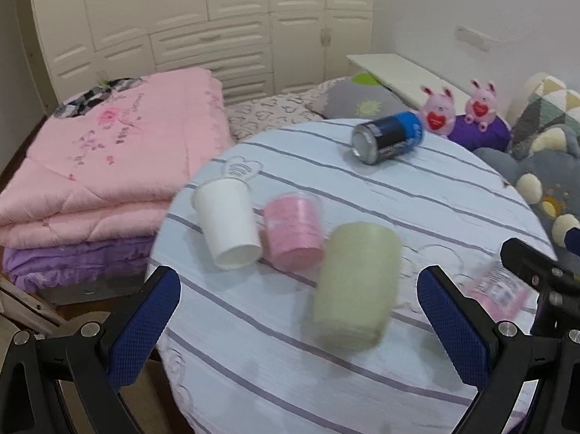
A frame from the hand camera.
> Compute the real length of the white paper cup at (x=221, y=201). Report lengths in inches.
Probably 3.9 inches.
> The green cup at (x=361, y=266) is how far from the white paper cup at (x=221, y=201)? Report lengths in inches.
I'd say 6.2 inches.
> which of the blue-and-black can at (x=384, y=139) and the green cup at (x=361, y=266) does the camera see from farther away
The blue-and-black can, by depth.
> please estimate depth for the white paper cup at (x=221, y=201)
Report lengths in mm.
I'd say 297 millimeters.
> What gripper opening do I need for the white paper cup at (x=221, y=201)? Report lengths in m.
Looks like 0.058 meters.
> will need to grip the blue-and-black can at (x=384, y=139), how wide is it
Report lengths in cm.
Approximately 6.0 centimeters.
